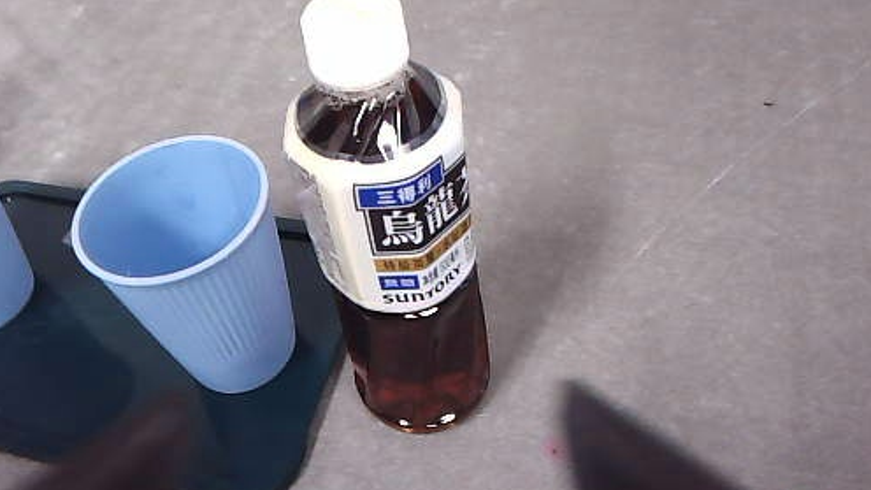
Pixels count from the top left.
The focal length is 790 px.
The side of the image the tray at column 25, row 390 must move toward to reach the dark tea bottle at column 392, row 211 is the right.
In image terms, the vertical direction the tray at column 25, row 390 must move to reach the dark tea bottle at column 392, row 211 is up.
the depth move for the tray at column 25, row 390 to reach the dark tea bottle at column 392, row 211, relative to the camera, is closer
